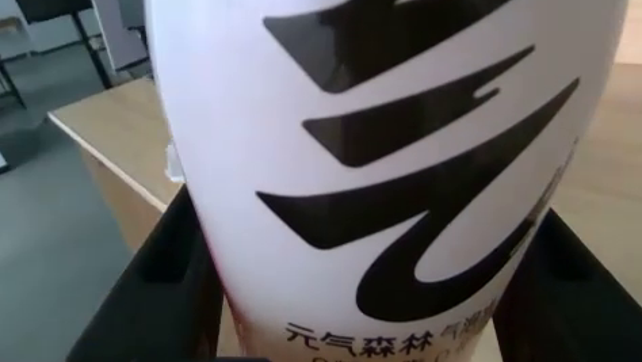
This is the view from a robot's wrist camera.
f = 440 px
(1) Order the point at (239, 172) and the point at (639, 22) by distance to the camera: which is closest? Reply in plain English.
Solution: For the point at (239, 172) versus the point at (639, 22), closer to the camera is the point at (239, 172).
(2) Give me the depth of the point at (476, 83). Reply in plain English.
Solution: From where the picture was taken, the point at (476, 83) is about 0.053 m away.
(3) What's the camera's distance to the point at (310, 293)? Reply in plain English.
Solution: The depth of the point at (310, 293) is 0.072 m.
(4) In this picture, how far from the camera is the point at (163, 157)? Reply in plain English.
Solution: The camera sees the point at (163, 157) at a depth of 0.640 m.
